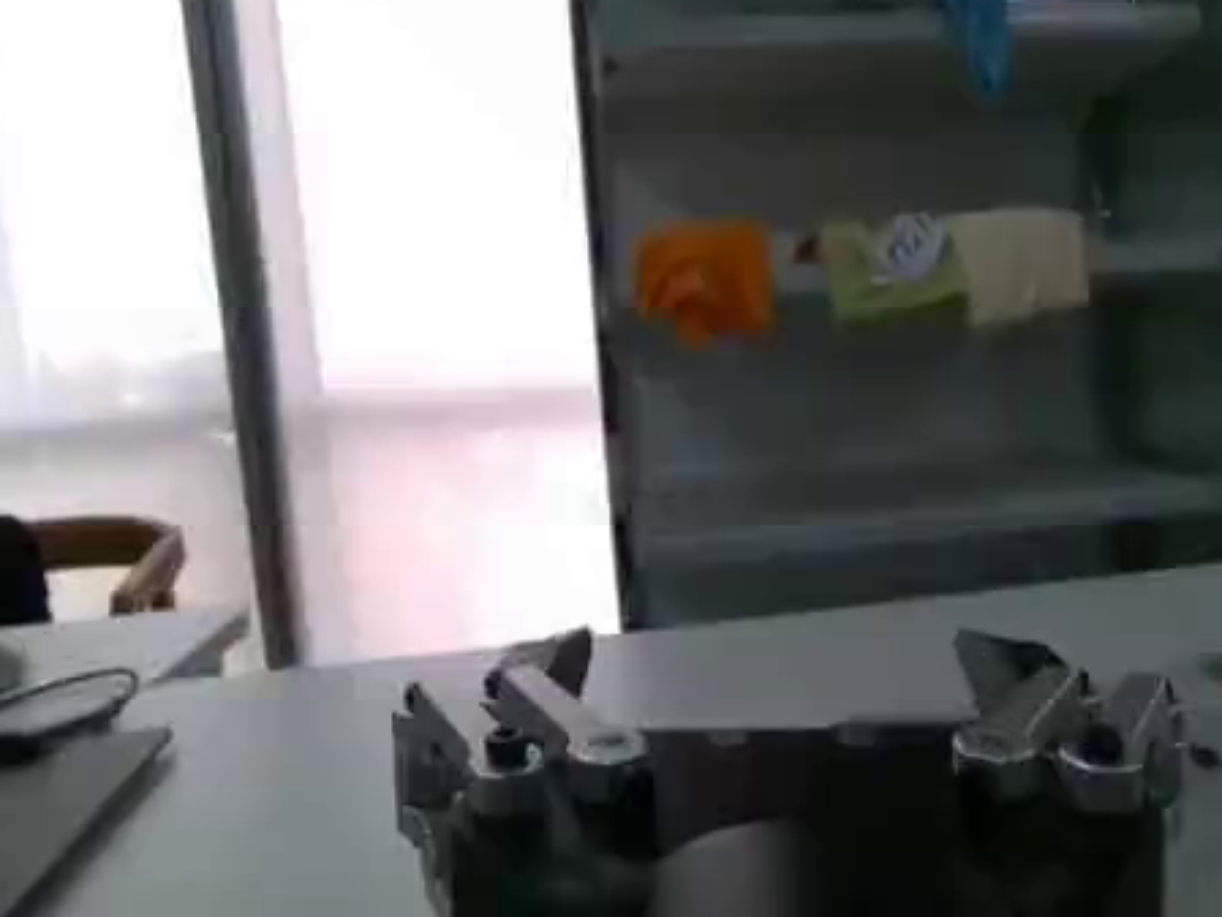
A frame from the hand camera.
Q: What size is the fabric at [891, 265] along its longest edge? Reply in plain English.
A: Best guess, 18 centimeters.
Q: Estimate the true distance between the fabric at [891, 265] and the cloth at [1019, 243]. Reply in plain English.
A: About 19 centimeters.
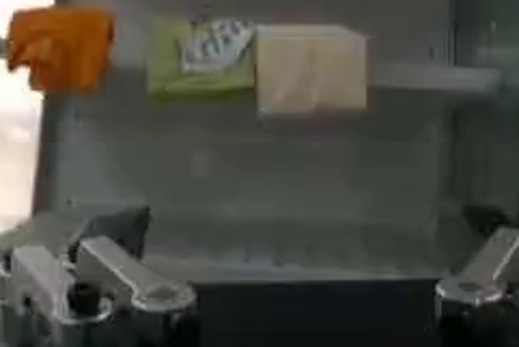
Q: Estimate the true distance between the fabric at [199, 65] and the cloth at [309, 57]. Reply in plain English.
A: About 19 centimeters.
